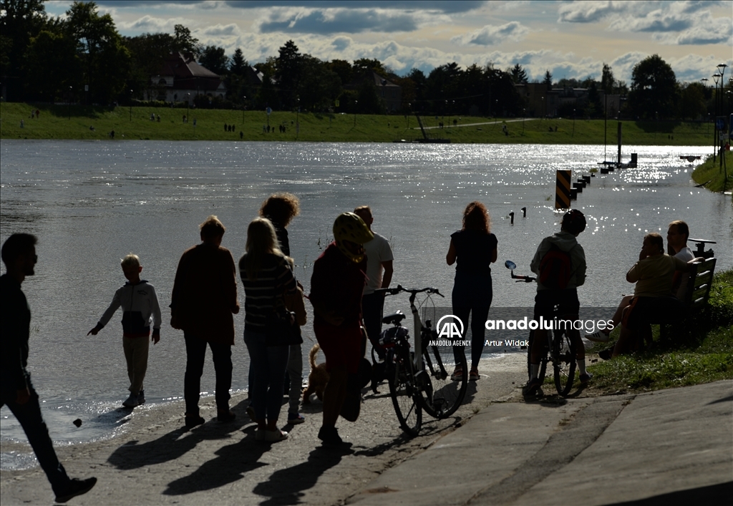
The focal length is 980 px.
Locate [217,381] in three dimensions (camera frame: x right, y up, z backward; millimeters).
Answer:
(-1219, -1052, -7996)

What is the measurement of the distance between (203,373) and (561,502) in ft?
19.4

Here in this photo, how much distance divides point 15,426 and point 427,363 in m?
3.48

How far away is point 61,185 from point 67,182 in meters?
1.53

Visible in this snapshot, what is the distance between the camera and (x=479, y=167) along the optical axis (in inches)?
2744

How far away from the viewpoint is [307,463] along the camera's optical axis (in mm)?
6938

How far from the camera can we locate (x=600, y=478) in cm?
550

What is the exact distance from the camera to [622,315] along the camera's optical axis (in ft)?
33.8

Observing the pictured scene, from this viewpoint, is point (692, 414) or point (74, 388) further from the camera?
point (74, 388)

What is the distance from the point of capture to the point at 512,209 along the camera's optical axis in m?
33.7

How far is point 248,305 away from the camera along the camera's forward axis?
286 inches

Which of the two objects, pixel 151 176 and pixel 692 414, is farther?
pixel 151 176

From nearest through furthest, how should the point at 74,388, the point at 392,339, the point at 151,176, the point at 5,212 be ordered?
the point at 392,339 → the point at 74,388 → the point at 5,212 → the point at 151,176

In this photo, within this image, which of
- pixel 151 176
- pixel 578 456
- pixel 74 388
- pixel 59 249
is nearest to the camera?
pixel 578 456

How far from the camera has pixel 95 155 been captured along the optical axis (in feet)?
233

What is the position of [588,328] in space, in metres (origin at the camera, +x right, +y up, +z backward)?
(2.84, -0.96, -12.55)

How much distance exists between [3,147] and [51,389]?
72.7 meters

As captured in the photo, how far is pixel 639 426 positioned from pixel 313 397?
3094 millimetres

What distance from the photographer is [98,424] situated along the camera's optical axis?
8305mm

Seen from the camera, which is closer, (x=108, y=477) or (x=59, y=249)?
(x=108, y=477)

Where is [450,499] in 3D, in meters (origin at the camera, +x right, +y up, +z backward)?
(0.49, -1.45, -5.73)

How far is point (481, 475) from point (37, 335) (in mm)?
7533

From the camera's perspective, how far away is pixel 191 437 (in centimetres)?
764
